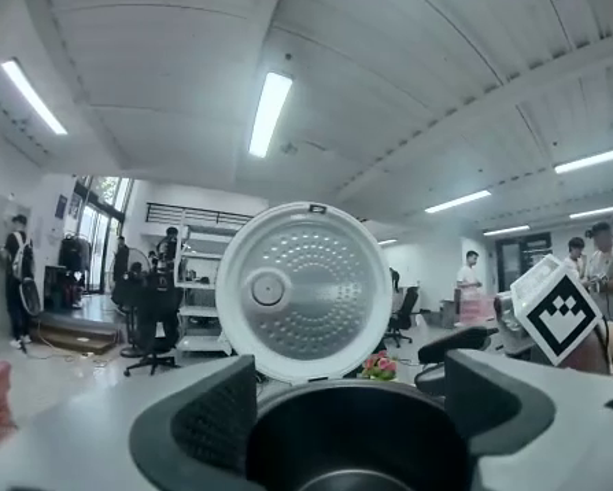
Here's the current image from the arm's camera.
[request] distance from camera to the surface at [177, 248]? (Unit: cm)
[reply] Somewhere near 267 centimetres.
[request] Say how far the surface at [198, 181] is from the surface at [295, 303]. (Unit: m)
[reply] Approximately 3.97 metres.
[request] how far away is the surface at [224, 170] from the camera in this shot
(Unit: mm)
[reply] Approximately 3211 millimetres.
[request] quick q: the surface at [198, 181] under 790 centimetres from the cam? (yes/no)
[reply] yes
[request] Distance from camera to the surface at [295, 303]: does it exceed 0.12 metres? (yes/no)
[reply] yes
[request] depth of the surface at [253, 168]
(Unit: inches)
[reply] It's roughly 126 inches from the lens.
